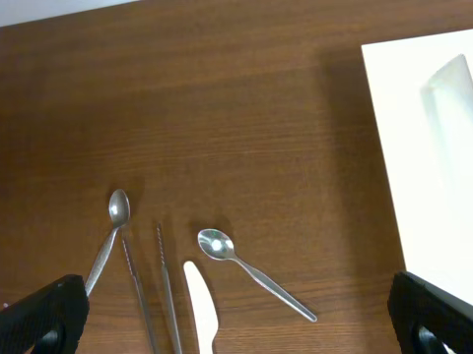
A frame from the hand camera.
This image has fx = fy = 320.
Is the small spoon @ column 117, row 205 on the left or right of the gripper as seen in the photo? left
How far is the utensil @ column 214, row 241 from me, looking through this camera? (in centimetres) 33.1
Which side of the fingers is the utensil @ column 214, row 241 on, and how far over? (in centimetres) left 2.8
